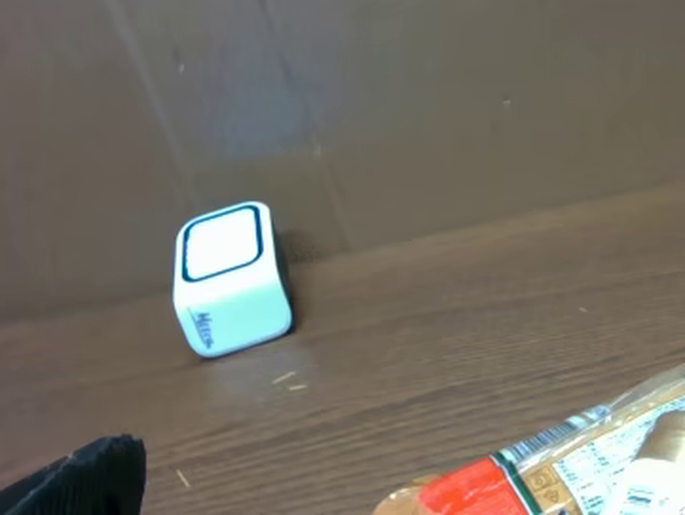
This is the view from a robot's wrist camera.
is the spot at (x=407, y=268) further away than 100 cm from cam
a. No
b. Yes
a.
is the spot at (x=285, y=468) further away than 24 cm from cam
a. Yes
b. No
a.
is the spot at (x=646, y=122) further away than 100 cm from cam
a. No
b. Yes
a.
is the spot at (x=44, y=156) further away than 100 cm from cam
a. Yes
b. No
b.
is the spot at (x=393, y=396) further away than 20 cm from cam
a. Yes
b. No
a.
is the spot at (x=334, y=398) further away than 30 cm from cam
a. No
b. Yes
b.
